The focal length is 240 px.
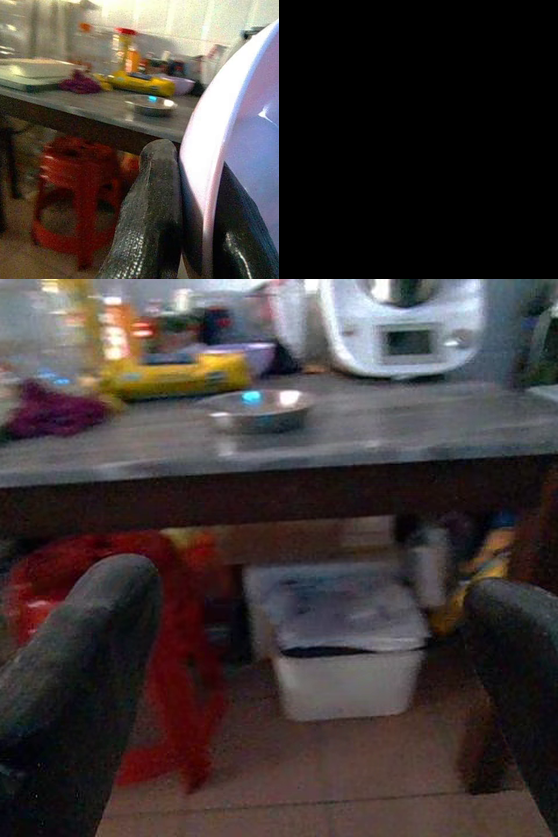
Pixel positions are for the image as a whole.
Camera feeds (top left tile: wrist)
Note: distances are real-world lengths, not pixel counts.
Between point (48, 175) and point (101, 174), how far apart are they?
199 millimetres

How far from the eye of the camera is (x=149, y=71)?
3.499ft

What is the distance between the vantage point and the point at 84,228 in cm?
92.0

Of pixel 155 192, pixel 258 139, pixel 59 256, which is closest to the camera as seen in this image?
pixel 155 192

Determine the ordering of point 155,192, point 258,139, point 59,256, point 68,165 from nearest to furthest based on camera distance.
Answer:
point 155,192
point 258,139
point 68,165
point 59,256

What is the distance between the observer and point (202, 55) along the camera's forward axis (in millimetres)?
1047

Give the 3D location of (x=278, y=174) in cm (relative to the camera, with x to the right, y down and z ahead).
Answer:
(8.0, 2.0, 13.2)

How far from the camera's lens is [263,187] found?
13.0 cm

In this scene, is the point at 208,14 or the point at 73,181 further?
the point at 208,14

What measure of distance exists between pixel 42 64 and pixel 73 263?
792 millimetres

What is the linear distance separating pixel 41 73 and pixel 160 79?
16.86 inches

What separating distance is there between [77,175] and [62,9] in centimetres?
95.2

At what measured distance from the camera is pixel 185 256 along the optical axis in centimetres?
6.6

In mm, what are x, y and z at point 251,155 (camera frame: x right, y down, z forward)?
(62, 8, 126)

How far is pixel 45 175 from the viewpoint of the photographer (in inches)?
36.11

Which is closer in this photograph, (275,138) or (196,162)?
(196,162)

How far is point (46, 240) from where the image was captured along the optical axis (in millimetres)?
961

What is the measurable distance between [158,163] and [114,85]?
2.893 ft

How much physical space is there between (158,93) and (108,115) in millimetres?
344

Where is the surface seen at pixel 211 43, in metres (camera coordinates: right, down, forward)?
(0.339, -0.451, 1.077)

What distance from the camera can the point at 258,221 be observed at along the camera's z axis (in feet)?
0.19

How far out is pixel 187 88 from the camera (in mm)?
993

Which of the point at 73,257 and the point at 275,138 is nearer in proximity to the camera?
the point at 275,138
